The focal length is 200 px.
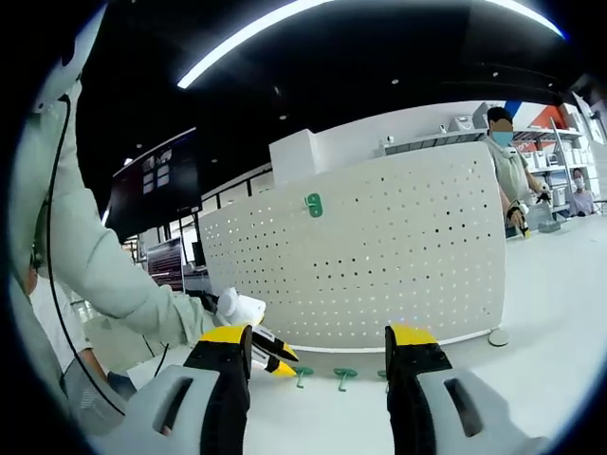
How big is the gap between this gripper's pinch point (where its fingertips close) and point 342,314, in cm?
26.9

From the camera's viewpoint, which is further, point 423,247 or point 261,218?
point 261,218

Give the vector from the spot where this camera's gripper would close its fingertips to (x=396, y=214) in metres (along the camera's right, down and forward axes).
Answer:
(0.128, -0.087, 0.189)

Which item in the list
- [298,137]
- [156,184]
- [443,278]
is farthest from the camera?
[298,137]

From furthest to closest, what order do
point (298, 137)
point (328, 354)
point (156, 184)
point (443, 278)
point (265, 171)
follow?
point (265, 171), point (298, 137), point (156, 184), point (328, 354), point (443, 278)

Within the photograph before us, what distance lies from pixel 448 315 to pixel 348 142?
292.7 centimetres

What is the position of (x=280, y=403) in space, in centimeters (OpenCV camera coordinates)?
(-5.6, 28.3, 24.2)

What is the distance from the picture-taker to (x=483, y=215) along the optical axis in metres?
0.255

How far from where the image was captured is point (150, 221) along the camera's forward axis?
621 mm

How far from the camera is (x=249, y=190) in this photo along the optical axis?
13.611 ft

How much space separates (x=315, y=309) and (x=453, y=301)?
0.276 meters

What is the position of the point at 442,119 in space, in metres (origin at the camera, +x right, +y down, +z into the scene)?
(1.868, -1.652, 2.135)

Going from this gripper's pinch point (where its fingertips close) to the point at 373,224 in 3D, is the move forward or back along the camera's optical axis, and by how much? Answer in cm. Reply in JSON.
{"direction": "forward", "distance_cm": 20.6}

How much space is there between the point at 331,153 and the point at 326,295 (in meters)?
2.878

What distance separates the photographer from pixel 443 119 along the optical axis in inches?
83.82

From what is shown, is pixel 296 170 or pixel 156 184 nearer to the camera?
pixel 156 184

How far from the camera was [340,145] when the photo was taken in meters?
2.834

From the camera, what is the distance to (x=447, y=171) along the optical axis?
0.899 ft

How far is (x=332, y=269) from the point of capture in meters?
0.371

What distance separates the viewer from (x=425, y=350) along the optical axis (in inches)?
2.57

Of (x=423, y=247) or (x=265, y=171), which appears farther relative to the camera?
(x=265, y=171)

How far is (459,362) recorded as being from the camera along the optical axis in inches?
8.75

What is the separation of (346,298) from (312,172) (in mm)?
2633

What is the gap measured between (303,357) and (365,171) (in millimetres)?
402

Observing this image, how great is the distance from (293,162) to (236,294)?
2.887m

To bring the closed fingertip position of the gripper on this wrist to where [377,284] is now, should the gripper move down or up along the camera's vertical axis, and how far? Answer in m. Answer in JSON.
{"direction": "down", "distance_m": 0.037}

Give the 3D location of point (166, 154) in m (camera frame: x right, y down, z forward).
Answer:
(-0.603, -0.325, 0.612)
